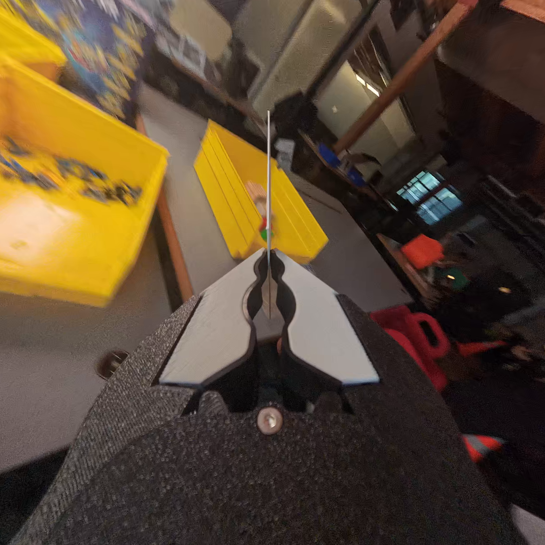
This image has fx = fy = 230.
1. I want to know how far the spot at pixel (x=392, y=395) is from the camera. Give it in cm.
It's roughly 6.0 centimeters from the lens.
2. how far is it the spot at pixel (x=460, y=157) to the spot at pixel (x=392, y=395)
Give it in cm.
Best guess: 657.1 centimeters.
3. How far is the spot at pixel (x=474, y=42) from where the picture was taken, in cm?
That's 290.2 centimeters.
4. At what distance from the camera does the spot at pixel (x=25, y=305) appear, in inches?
About 9.6 inches.
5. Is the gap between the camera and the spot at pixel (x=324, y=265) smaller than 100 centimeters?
Yep
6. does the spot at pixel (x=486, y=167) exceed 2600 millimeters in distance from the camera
Yep
